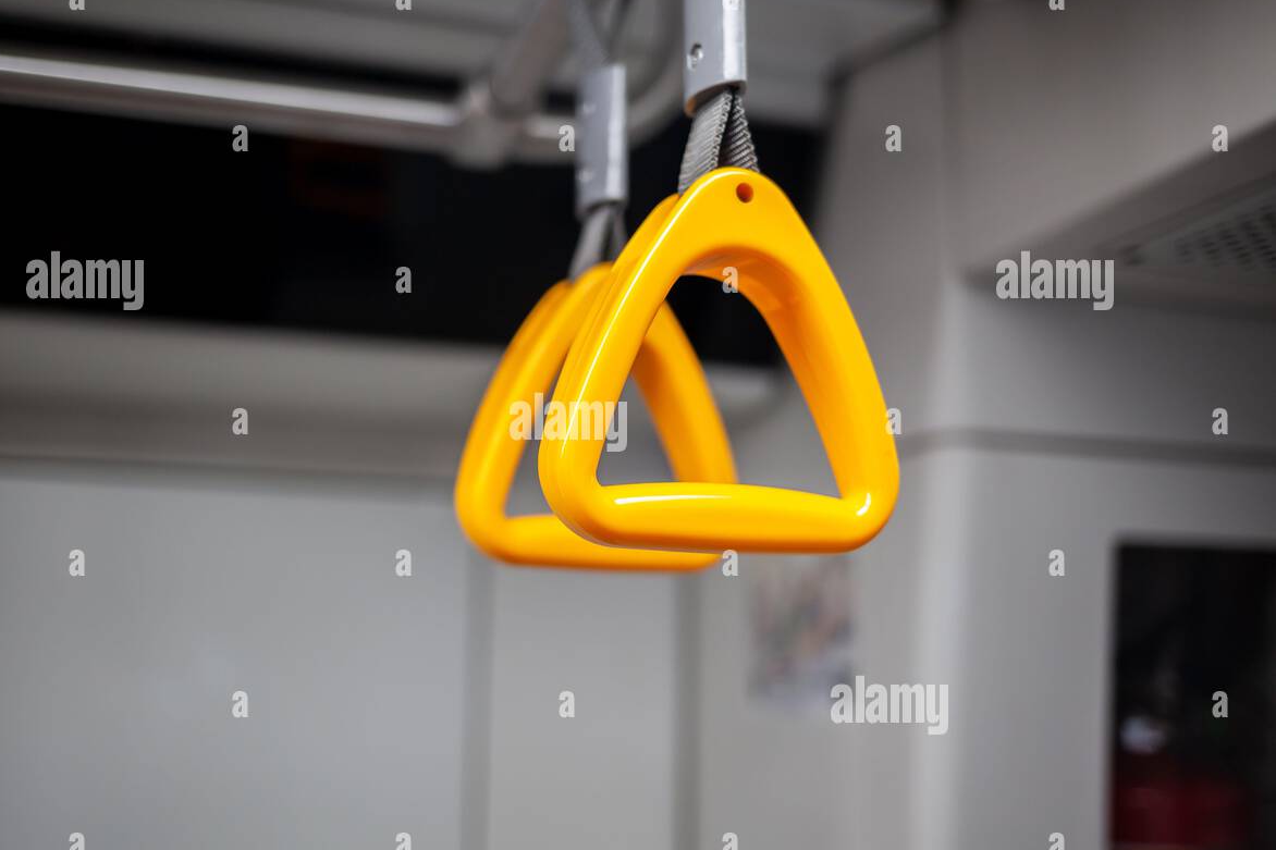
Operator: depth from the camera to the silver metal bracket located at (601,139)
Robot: approx. 98.2cm
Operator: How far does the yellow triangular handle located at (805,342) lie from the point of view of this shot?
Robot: approx. 86.6cm
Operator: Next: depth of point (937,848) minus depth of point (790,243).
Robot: approx. 63.0cm
